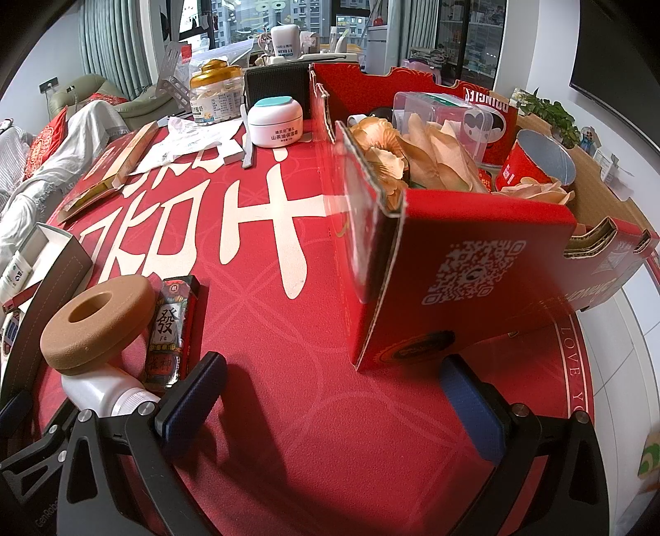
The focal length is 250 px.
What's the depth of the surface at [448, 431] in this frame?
roughly 3.6 inches
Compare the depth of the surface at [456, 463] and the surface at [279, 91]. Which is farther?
the surface at [279, 91]
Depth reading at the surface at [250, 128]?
roughly 9.0 inches
